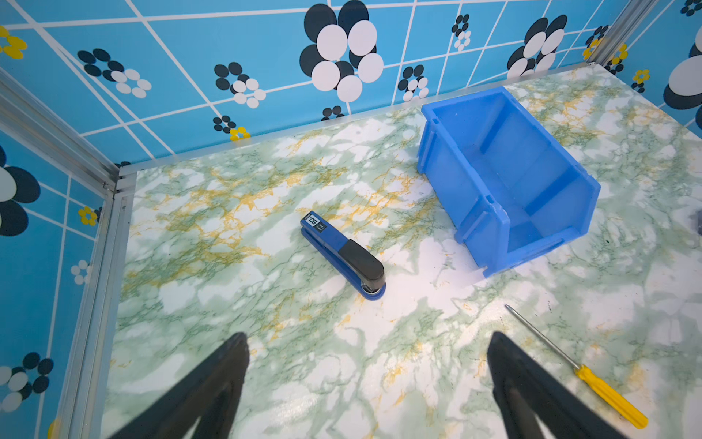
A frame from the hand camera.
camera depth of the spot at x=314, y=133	48.7 cm
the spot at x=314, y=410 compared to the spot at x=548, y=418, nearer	The spot at x=548, y=418
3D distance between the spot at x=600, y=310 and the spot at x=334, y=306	36.8 cm
